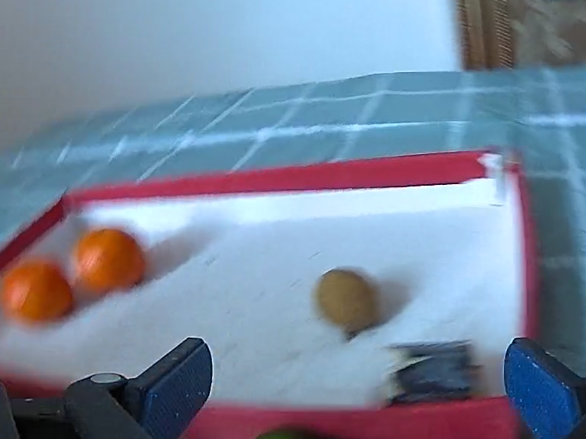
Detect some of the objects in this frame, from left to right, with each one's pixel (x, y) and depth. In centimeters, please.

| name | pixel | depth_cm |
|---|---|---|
| orange fruit | [36, 290] | 27.7 |
| orange fruit | [104, 260] | 29.6 |
| light brown round fruit | [344, 298] | 24.6 |

